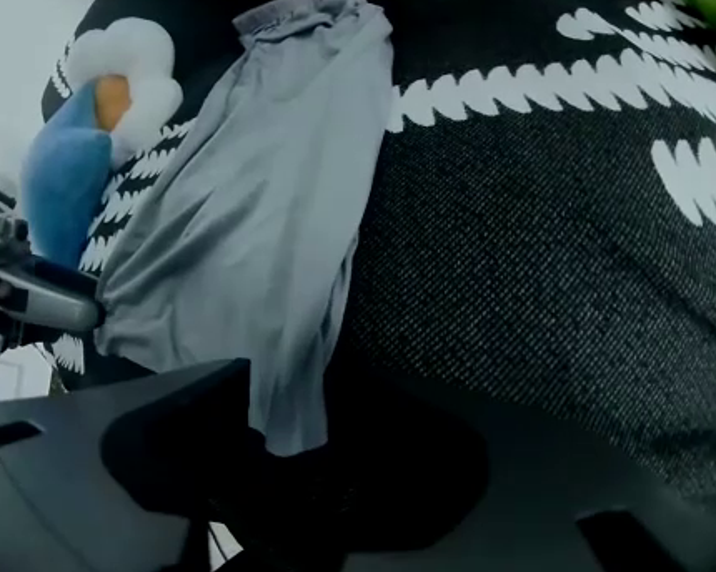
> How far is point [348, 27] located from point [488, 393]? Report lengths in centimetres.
~30.0 cm
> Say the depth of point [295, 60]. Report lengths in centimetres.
~19.0 cm
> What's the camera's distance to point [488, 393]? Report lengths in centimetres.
~8.9 cm
